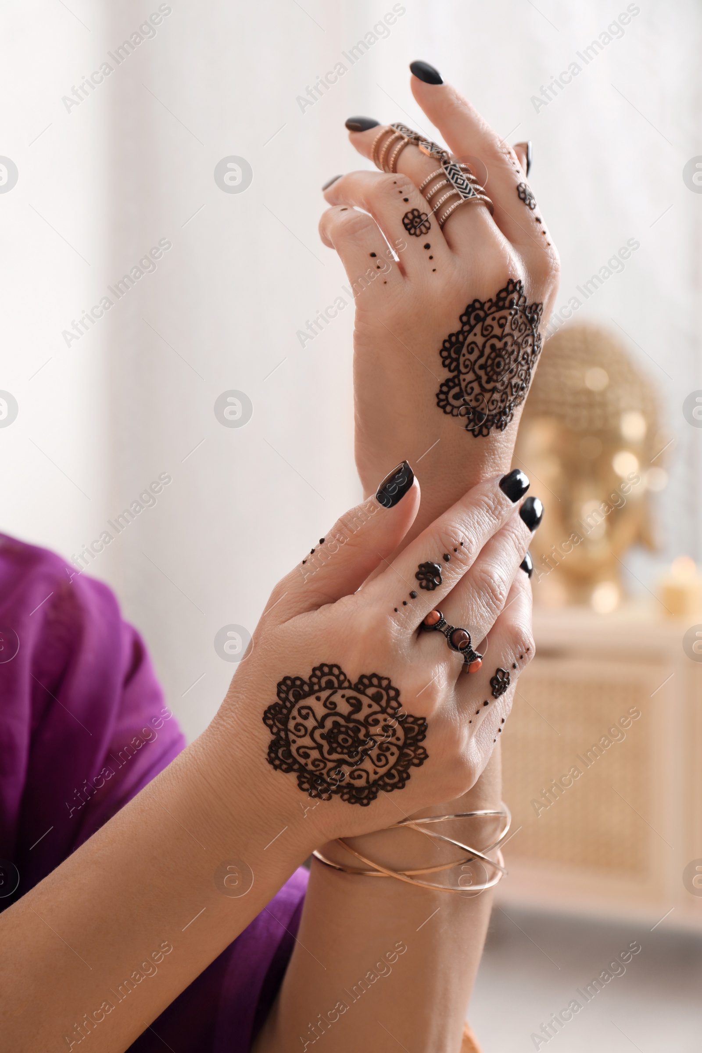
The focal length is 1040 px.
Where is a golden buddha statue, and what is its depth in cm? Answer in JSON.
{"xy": [589, 466], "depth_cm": 94.7}
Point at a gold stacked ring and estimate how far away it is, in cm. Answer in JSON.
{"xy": [444, 173], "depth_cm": 38.1}
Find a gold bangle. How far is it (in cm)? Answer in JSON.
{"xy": [433, 870], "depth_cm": 38.9}
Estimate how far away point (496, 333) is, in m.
0.386
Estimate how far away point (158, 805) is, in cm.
34.6
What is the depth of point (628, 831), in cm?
89.2
